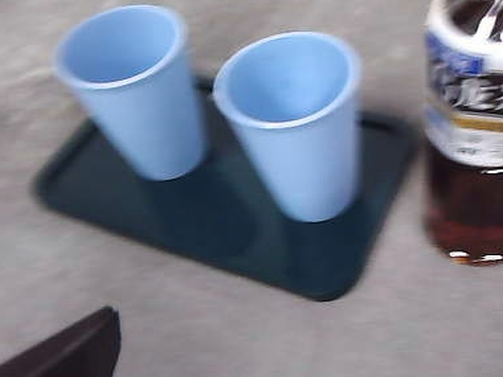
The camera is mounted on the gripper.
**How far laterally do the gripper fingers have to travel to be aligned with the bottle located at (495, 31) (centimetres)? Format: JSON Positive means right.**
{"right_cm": 7.0}

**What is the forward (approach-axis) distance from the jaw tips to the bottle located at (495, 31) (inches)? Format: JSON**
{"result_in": 5.8}

